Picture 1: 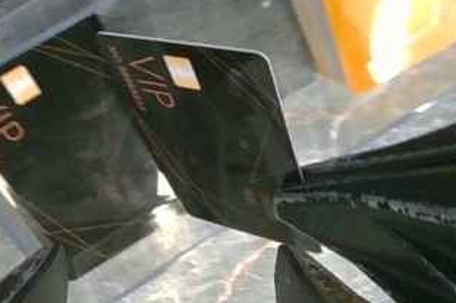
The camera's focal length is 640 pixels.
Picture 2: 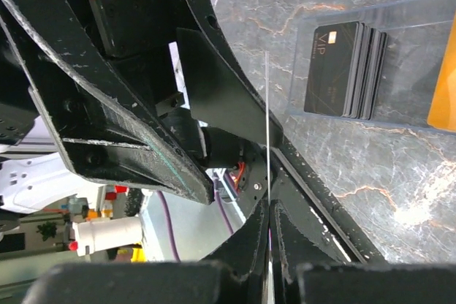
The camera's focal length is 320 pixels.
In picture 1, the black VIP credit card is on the left.
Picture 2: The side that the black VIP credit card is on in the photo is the right.
